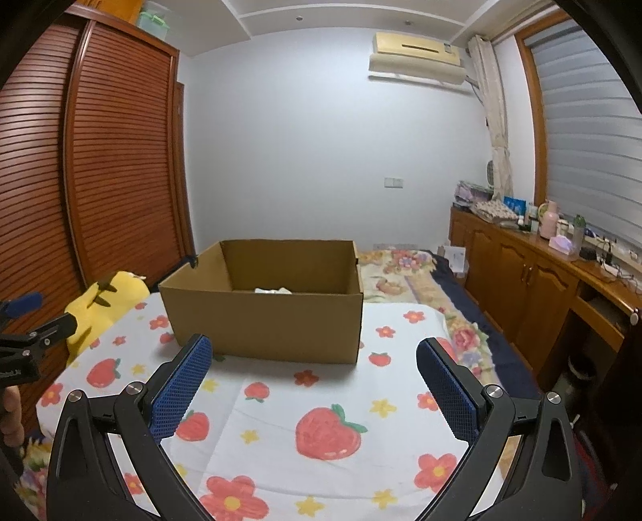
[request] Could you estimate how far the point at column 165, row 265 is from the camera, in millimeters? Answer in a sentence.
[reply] The point at column 165, row 265 sits 1138 mm from the camera.
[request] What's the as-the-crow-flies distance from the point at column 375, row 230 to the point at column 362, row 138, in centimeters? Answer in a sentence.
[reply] The vector from the point at column 375, row 230 to the point at column 362, row 138 has a length of 82.2 cm.
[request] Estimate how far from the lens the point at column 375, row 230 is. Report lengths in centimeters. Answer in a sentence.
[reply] The depth of the point at column 375, row 230 is 216.7 cm.
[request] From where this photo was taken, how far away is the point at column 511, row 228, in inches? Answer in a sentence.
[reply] Relative to the camera, the point at column 511, row 228 sits at a depth of 49.5 in.
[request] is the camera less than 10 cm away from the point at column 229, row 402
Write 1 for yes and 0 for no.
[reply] 0
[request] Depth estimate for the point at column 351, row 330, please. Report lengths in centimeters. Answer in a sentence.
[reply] The point at column 351, row 330 is at a depth of 31.6 cm.
